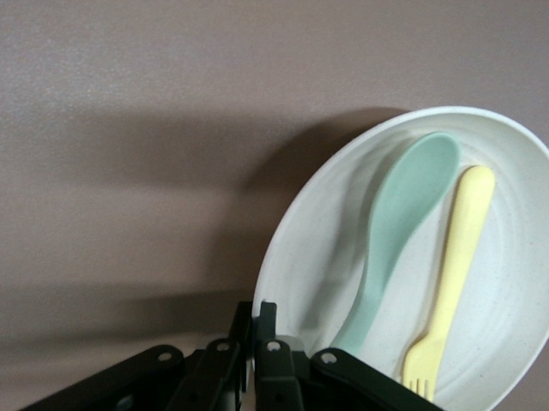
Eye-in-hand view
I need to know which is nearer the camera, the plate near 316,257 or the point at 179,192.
point at 179,192
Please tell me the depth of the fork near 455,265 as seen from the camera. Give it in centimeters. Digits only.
19.0
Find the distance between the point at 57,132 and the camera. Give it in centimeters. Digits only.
12.7
